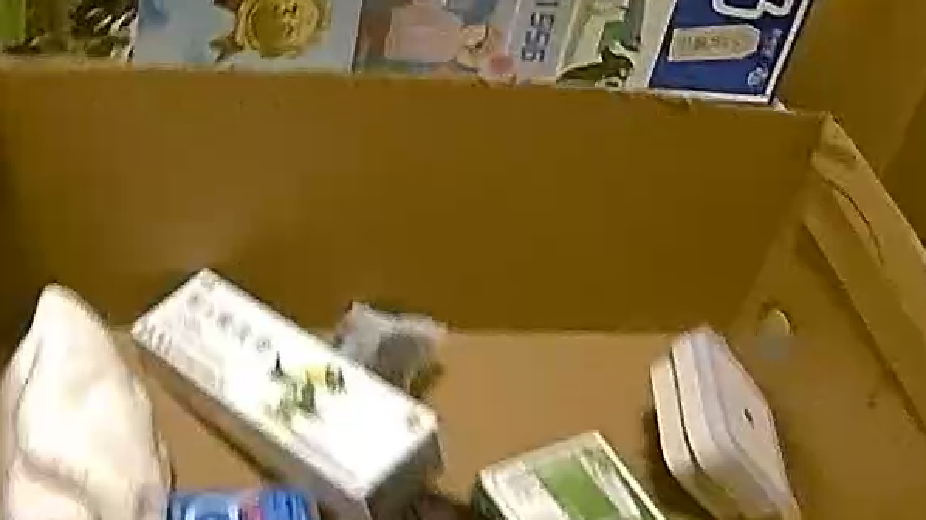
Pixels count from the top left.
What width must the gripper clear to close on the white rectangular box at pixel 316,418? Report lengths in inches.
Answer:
1.9 inches.
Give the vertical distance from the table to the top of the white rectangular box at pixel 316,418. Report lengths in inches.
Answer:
2.3 inches.
